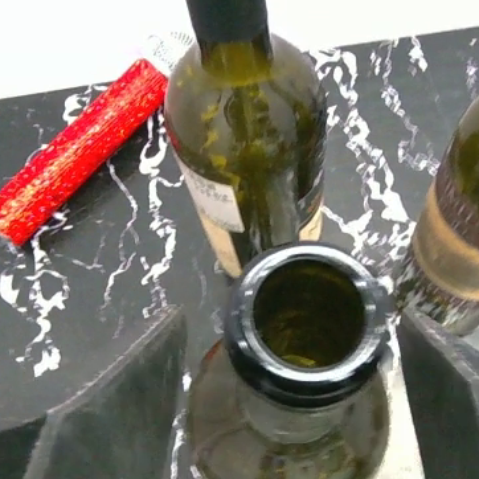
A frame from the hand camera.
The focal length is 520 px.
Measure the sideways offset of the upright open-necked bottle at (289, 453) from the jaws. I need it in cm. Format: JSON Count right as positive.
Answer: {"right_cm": -0.1}
